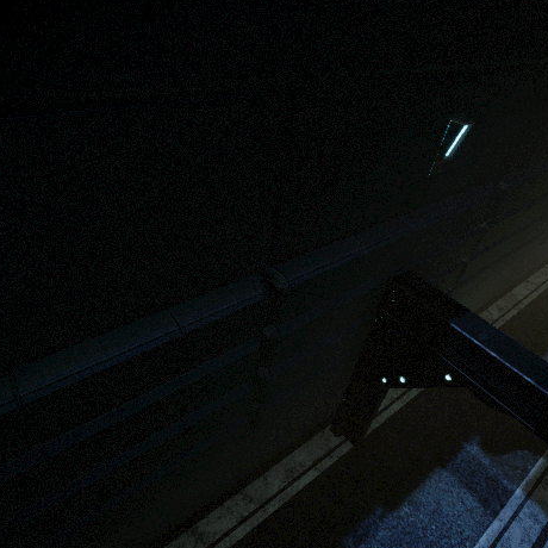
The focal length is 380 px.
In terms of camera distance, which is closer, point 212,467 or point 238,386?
point 238,386

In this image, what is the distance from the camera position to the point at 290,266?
16.5 feet

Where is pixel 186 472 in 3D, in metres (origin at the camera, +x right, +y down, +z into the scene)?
(-1.38, 3.08, 6.08)

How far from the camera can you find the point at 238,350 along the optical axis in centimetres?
508

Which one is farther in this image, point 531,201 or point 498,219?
point 531,201

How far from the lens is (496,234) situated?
9.28 m

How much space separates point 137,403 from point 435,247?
575cm

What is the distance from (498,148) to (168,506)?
345 inches

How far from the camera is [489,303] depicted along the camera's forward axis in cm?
1447

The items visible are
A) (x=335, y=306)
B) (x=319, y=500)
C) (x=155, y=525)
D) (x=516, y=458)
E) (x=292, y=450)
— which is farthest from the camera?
(x=516, y=458)

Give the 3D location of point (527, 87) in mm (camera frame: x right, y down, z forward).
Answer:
(4150, -3077, 6311)

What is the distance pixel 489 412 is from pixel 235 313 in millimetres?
9532

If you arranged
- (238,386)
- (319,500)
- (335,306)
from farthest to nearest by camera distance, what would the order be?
(319,500)
(335,306)
(238,386)

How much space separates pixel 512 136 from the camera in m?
7.10

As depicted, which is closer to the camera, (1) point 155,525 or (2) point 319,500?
(1) point 155,525

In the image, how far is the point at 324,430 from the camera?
979 cm

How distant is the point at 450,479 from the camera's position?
933 cm

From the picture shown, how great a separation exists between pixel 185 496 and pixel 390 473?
4792 mm

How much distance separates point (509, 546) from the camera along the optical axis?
27.7 feet

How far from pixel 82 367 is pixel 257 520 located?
6363 mm

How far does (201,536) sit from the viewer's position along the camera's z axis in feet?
25.4

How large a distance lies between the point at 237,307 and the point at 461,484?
8.07 m

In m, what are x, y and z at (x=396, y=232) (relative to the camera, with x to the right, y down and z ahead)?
(1.89, -0.65, 6.03)
